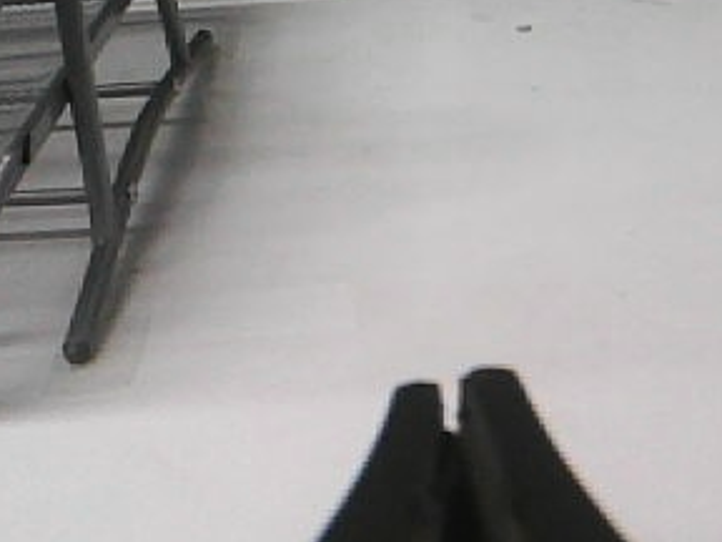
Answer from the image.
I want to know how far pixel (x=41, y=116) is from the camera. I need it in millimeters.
446 millimeters.
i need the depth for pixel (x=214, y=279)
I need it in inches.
19.1 inches.
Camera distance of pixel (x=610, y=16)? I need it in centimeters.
65.7 centimeters.
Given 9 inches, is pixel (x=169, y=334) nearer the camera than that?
No.
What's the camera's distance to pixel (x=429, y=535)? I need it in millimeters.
87 millimeters.
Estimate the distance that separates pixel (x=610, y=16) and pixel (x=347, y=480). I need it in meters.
0.365 meters.
